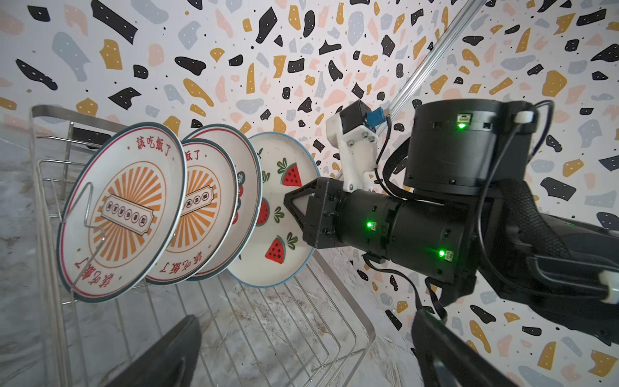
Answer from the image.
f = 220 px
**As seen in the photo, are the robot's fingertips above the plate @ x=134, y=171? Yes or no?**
no

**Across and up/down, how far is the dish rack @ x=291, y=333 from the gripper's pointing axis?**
left by 2.1 cm; down by 25.7 cm

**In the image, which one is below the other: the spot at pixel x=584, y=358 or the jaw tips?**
the spot at pixel x=584, y=358

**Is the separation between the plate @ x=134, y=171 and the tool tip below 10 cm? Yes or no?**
no

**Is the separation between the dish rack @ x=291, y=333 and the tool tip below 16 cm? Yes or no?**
no

